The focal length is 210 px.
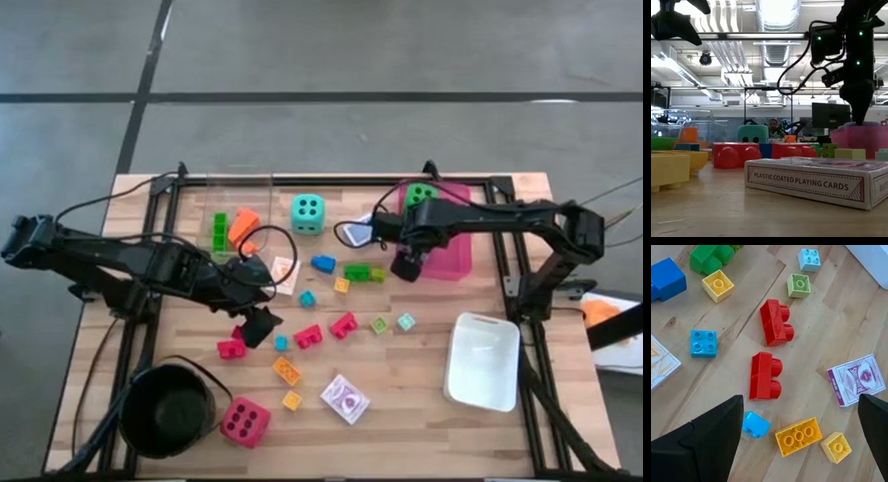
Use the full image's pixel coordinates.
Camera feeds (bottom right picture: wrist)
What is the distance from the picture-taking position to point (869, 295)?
42.0 cm

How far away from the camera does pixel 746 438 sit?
0.290 meters

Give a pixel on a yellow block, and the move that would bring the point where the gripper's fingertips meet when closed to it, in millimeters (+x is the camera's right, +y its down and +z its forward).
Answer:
(797, 436), offset (23, 82, 189)

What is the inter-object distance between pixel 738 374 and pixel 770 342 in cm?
6.6

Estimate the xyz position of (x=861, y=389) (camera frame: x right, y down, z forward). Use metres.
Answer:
(0.151, 0.043, 0.341)

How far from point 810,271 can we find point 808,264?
0.020m

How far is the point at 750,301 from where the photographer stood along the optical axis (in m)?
0.339

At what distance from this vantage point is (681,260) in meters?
0.321

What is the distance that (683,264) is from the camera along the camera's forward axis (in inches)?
12.65

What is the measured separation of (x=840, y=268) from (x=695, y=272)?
10.70 inches

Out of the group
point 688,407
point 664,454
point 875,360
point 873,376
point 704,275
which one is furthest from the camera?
point 875,360

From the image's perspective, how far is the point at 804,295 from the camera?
0.356 meters

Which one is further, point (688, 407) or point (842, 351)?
point (842, 351)

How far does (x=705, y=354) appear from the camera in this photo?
0.935 ft

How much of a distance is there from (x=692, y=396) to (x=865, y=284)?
0.385m

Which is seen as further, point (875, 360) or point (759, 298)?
point (875, 360)

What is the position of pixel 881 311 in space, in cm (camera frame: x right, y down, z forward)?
(22.9, -10.5, 42.0)

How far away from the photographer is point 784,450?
0.931 feet
